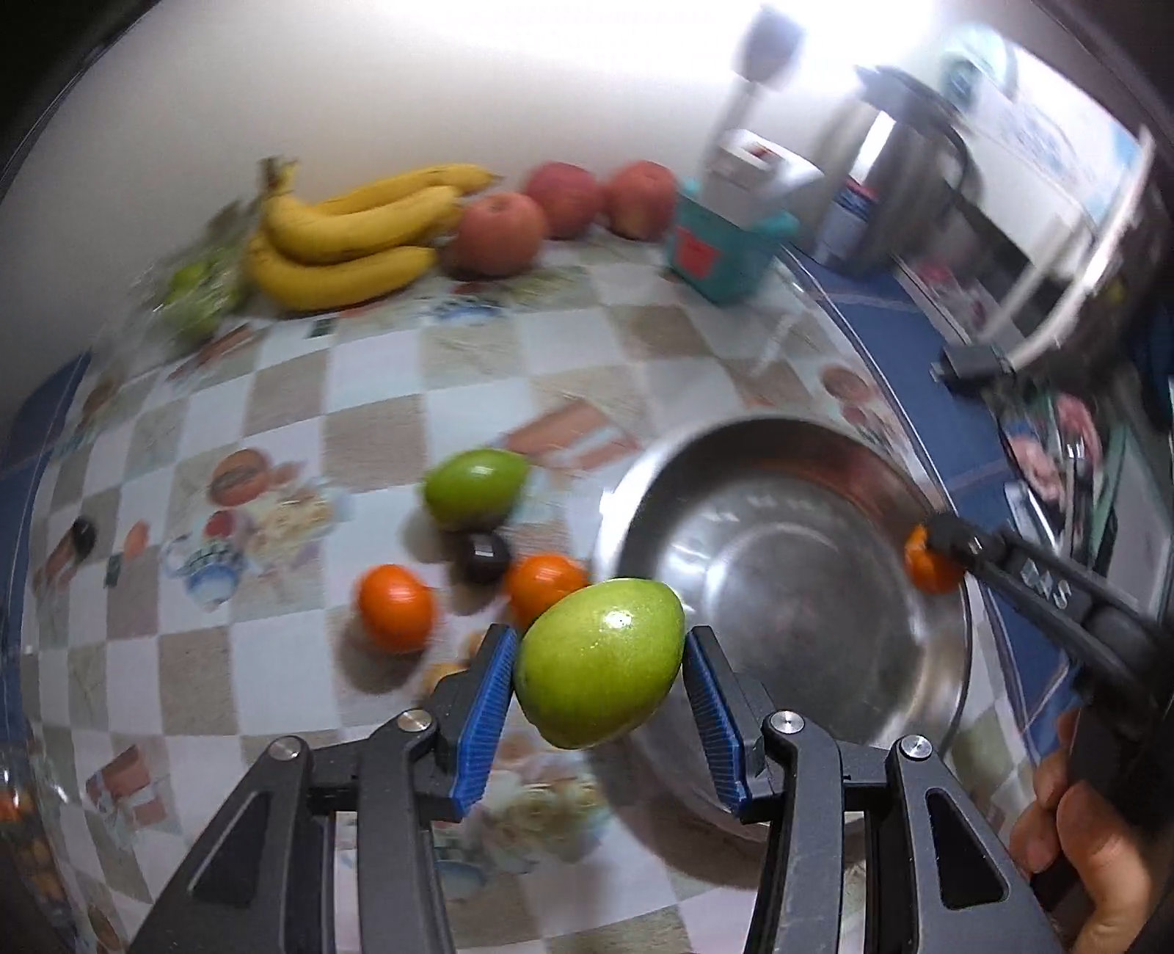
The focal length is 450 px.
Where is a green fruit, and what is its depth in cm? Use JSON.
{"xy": [596, 664], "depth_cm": 9.5}
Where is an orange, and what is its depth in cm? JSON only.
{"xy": [397, 607], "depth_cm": 17.1}
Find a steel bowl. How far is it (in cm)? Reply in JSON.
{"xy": [776, 528], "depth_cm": 25.0}
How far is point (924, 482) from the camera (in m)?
0.284
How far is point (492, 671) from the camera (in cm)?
9.3
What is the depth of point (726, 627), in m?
0.221
